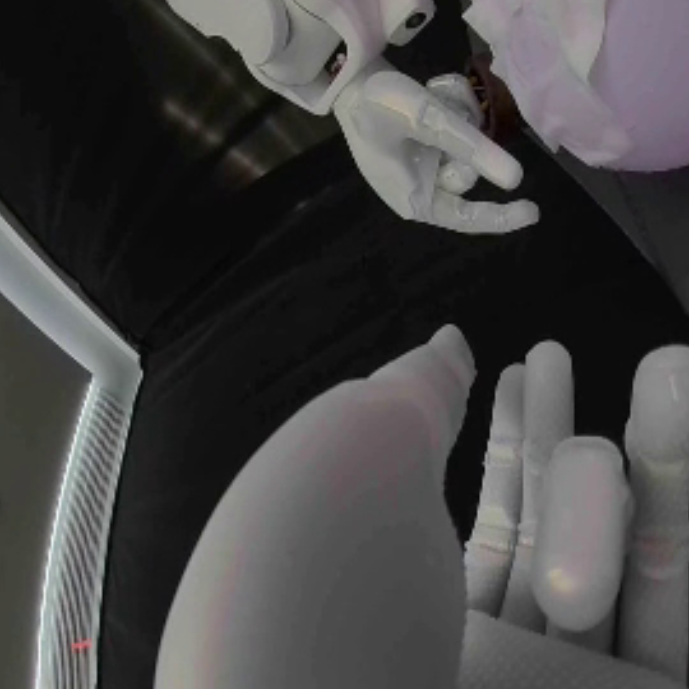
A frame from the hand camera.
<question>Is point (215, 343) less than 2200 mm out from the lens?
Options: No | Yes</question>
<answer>Yes</answer>
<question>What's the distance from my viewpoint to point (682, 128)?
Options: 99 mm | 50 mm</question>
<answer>99 mm</answer>
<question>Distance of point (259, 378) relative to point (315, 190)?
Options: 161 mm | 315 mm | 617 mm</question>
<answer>617 mm</answer>
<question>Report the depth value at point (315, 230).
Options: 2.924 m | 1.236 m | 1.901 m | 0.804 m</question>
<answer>1.236 m</answer>
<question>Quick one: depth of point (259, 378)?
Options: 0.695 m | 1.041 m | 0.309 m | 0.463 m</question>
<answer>1.041 m</answer>
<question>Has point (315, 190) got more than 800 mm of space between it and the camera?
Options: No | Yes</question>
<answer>Yes</answer>
